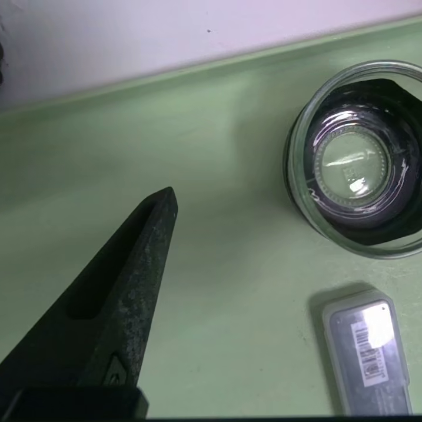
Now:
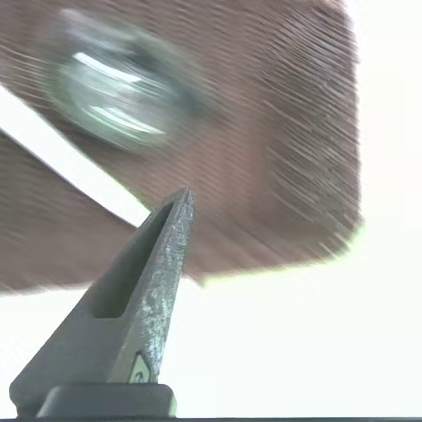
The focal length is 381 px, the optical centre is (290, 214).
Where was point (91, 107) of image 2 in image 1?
out of view
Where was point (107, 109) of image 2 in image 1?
out of view
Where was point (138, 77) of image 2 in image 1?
out of view
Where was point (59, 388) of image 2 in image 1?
on the gripper
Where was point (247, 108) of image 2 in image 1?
out of view
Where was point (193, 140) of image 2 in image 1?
out of view
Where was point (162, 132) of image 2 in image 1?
out of view
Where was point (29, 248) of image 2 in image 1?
out of view
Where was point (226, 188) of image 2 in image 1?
out of view
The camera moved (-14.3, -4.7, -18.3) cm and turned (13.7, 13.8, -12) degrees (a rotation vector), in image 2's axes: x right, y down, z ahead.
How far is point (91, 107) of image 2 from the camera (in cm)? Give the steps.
Match in image 1: out of view, so can't triangulate
Estimated depth: about 27.3 cm
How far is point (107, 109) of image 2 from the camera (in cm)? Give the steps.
Match in image 1: out of view, so can't triangulate
Estimated depth: about 27.7 cm
